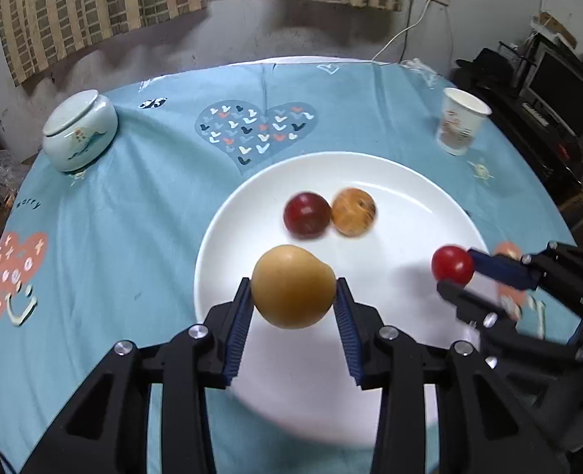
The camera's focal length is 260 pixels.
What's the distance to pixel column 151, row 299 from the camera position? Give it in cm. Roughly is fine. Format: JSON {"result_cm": 20}
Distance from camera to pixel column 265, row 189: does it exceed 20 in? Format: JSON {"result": false}
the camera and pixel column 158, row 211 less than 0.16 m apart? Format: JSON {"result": false}
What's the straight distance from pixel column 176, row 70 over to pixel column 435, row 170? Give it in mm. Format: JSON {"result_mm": 945}
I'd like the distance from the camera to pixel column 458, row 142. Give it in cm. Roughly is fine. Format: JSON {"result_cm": 29}
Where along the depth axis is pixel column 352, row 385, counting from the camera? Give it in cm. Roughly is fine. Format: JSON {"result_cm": 16}
